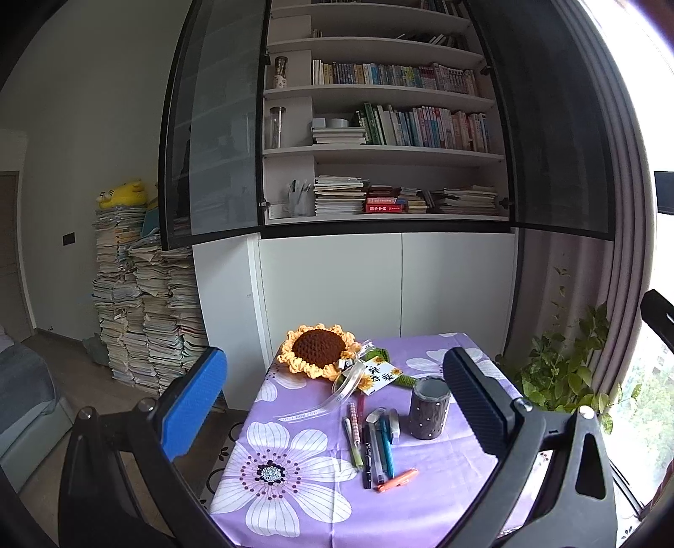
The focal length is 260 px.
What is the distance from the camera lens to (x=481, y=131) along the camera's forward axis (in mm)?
932

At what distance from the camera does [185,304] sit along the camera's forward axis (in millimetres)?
962

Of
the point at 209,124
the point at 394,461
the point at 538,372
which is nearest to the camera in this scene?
the point at 394,461

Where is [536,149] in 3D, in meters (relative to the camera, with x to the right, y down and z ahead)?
(0.752, -0.479, 0.675)

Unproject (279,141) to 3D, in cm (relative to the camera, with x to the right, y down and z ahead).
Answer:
(-22.4, -51.3, 88.0)

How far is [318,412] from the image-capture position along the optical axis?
1.511ft

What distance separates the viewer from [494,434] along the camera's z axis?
0.203 ft

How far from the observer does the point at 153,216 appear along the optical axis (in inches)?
42.25

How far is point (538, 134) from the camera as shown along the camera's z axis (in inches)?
25.22

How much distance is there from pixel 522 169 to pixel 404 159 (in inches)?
20.74

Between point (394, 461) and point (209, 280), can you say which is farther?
point (209, 280)

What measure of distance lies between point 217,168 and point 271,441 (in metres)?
0.642

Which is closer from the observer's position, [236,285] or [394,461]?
[394,461]

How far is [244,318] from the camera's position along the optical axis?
0.898 metres

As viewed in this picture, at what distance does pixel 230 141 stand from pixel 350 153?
0.482 m

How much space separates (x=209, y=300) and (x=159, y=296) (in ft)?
1.135

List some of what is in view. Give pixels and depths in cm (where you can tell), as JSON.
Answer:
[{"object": "orange marker", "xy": [397, 479], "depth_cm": 28.2}, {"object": "dark dotted pen cup", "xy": [428, 408], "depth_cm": 35.3}, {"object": "leafy plant", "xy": [560, 371]}, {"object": "purple flowered tablecloth", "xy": [421, 502]}, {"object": "crocheted sunflower", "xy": [318, 350], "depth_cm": 58.9}, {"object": "bookcase", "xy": [388, 127], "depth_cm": 94.9}]

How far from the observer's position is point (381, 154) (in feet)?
3.097
